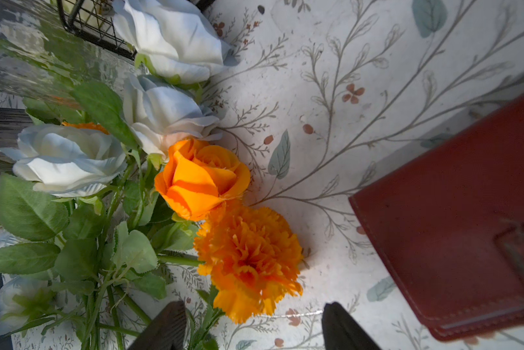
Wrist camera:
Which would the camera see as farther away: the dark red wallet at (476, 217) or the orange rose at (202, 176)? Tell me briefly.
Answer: The more distant is the orange rose.
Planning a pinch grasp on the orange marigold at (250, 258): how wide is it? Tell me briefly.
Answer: Probably around 0.060 m.
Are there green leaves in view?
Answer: Yes, there are green leaves among the flowers.
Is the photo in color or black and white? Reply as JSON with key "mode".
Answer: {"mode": "color"}
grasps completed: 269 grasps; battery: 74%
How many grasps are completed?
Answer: 269 grasps are completed.
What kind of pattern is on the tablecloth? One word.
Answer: Botanical
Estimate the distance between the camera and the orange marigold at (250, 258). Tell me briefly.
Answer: The camera is 0.129 m from the orange marigold at (250, 258).
